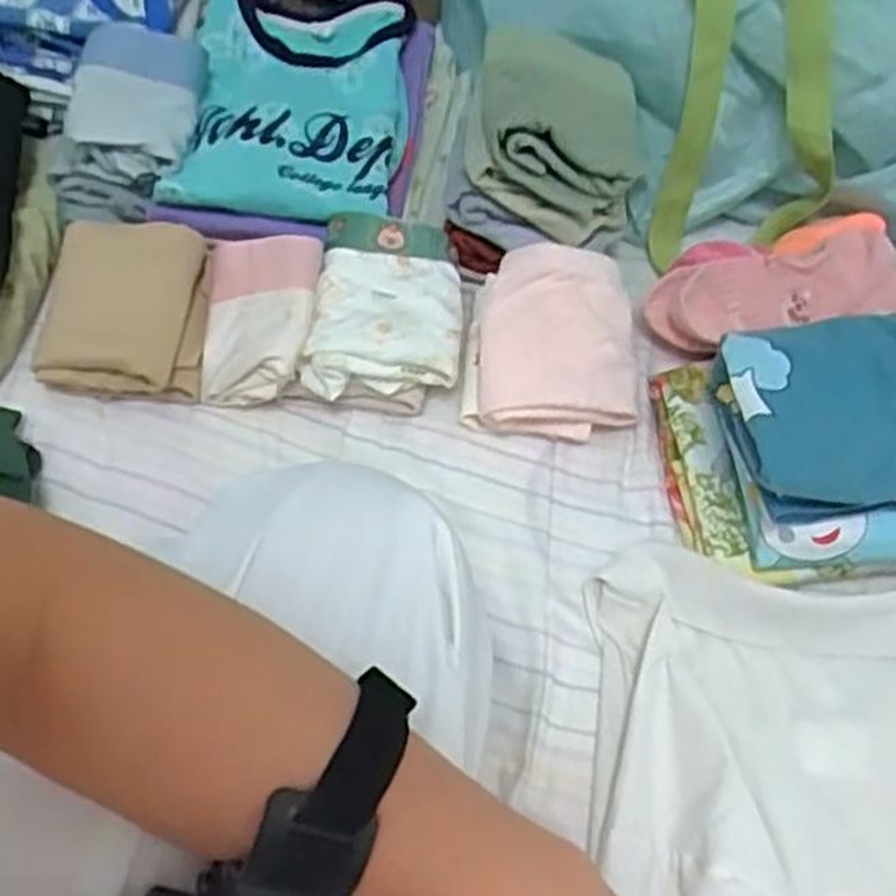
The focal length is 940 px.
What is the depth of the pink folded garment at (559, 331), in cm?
54.7
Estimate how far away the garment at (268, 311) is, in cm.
56.2
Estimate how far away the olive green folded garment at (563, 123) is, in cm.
55.9
